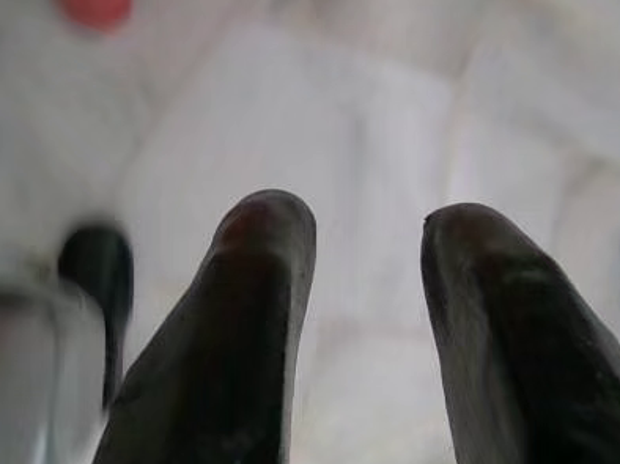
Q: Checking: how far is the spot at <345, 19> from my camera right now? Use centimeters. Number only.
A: 67.3
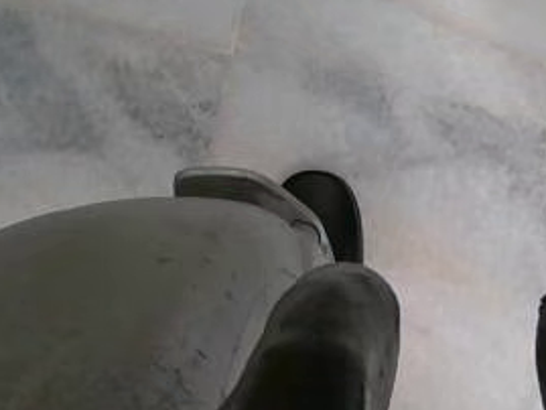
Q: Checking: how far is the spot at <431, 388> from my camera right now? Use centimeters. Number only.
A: 61.4
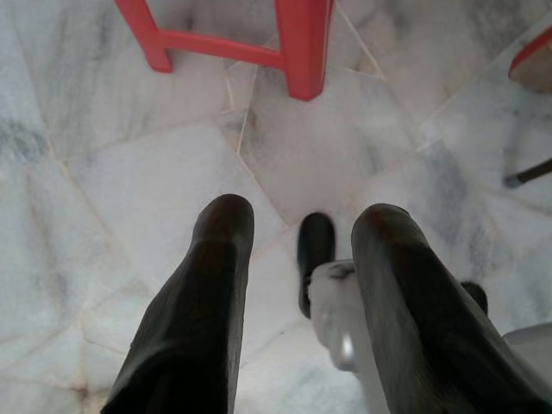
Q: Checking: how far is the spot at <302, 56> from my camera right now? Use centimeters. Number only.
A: 49.1
